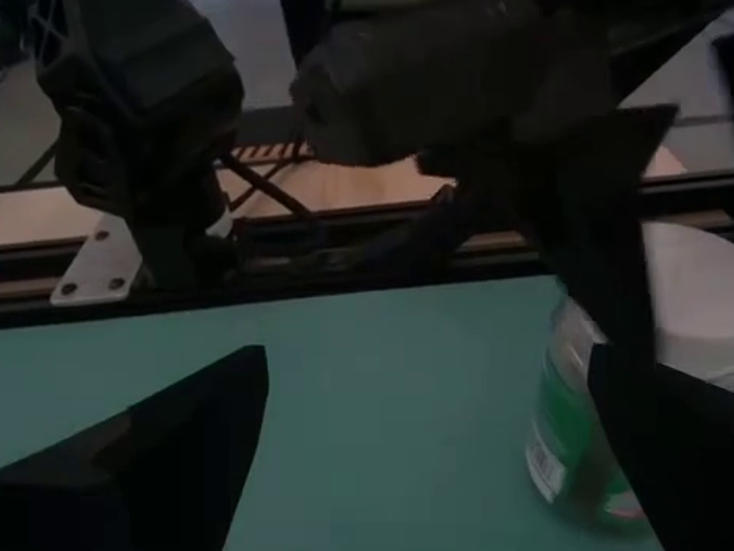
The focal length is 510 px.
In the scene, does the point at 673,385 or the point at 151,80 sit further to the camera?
the point at 151,80

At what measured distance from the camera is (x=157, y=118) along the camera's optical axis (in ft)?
0.77

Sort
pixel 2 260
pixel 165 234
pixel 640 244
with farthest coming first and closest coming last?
1. pixel 2 260
2. pixel 165 234
3. pixel 640 244

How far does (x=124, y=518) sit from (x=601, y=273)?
0.11m

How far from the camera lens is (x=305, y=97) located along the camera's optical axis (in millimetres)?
81

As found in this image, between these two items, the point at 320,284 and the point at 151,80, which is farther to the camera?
the point at 320,284

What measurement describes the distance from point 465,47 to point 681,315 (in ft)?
0.31

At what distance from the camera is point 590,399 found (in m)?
0.15

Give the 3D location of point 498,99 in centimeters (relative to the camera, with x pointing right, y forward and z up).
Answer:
(2.3, 8.7, 3.0)

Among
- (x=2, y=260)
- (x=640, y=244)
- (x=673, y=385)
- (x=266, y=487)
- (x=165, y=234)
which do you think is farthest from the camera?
(x=2, y=260)

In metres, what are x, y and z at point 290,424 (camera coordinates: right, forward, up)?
(-0.038, 0.249, -0.073)

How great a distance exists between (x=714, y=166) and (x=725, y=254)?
25.3cm

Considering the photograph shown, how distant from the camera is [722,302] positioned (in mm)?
130

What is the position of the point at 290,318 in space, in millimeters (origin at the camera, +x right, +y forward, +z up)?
(-45, 300, -25)

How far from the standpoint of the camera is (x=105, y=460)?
0.06 metres

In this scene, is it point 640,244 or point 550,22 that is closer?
point 550,22

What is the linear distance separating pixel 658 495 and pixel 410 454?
0.16 metres

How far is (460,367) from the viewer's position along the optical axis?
0.26 m

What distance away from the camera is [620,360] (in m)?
0.09

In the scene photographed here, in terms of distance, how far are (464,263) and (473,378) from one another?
76mm

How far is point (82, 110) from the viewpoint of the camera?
0.766ft

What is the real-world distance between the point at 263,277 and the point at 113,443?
252 mm

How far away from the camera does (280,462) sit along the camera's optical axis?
0.771 ft
